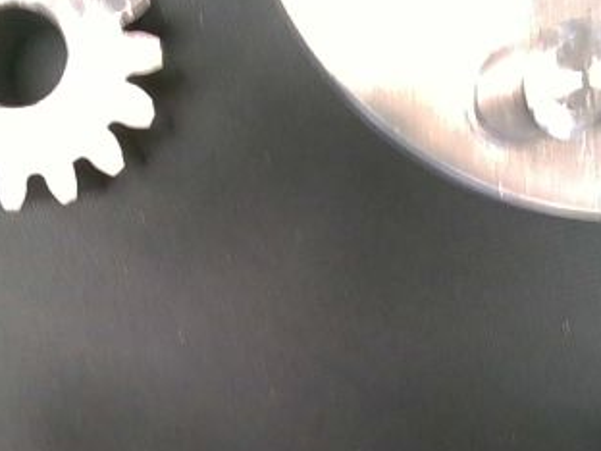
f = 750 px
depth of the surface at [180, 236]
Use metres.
0.131 metres

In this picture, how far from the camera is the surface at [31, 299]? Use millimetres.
129 millimetres

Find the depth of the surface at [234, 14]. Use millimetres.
130 millimetres

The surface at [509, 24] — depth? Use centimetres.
12.7 centimetres

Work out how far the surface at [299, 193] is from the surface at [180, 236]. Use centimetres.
2.2 centimetres

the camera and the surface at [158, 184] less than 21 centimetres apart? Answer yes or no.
Yes

